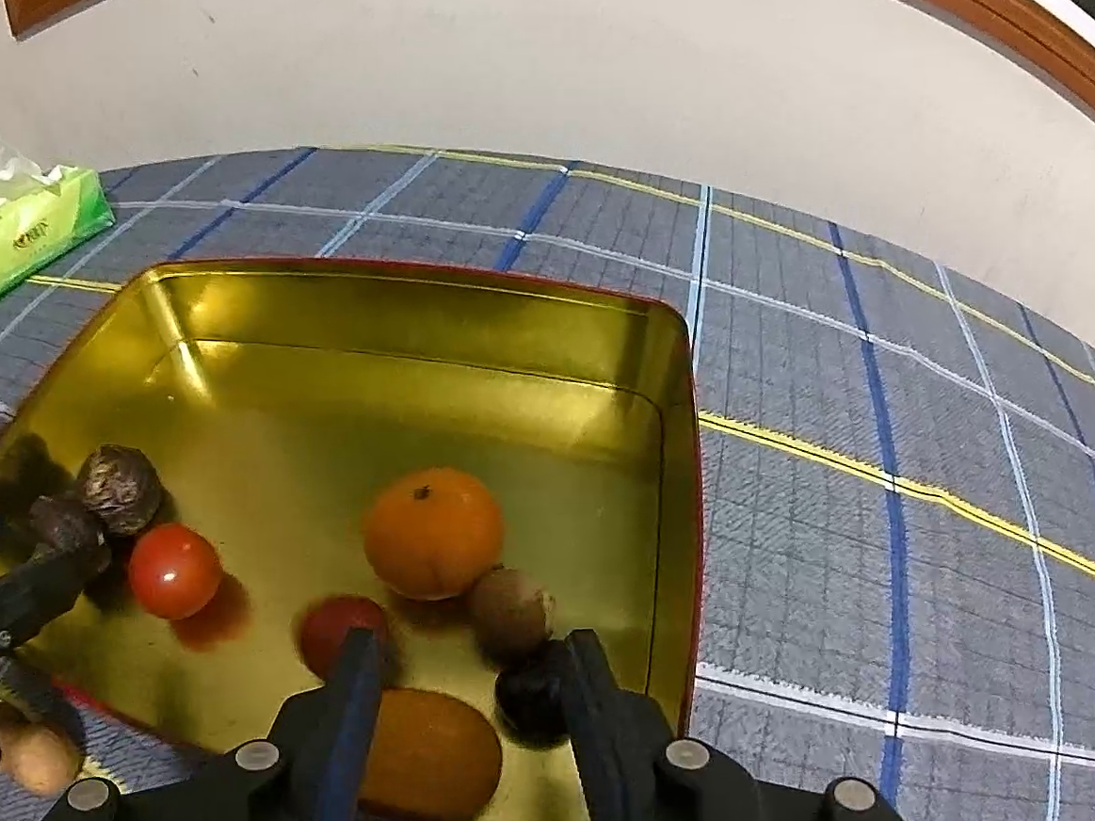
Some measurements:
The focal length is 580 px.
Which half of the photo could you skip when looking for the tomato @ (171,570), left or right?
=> right
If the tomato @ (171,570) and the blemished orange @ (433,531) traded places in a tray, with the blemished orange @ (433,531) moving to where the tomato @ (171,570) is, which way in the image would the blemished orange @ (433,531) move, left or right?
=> left
